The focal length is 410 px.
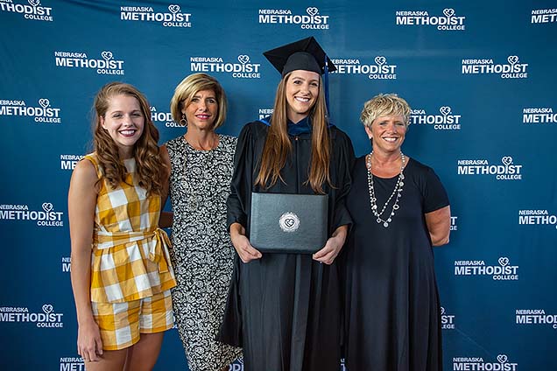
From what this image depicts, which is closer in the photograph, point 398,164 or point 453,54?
point 398,164

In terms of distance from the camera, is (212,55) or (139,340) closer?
(139,340)

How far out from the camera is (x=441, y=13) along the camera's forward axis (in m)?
2.48

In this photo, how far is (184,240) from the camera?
1863 millimetres

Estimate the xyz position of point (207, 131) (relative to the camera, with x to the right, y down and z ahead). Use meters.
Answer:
(-0.34, -0.26, 1.96)

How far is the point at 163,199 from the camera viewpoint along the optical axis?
1868mm

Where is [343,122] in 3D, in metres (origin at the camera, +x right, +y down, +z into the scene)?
(0.40, -0.39, 2.53)

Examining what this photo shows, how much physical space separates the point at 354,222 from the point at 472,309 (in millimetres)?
1284

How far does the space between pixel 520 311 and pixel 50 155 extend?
308 cm

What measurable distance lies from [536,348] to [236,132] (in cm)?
234

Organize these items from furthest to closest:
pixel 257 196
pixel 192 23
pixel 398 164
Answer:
pixel 192 23
pixel 398 164
pixel 257 196

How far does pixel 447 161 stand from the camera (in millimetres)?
2535

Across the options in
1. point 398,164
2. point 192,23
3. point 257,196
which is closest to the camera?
point 257,196

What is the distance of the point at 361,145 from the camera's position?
2545 mm

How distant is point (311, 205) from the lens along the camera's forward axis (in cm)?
163

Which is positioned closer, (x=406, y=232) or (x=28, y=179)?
(x=406, y=232)

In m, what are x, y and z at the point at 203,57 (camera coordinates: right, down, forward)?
(-0.45, -0.77, 2.48)

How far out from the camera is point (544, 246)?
2570 millimetres

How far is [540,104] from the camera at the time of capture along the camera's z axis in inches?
99.0

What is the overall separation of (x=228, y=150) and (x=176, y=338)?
1.37 metres

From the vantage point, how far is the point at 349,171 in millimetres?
1887

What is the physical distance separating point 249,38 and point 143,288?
159 cm

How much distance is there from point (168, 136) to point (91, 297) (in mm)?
1204
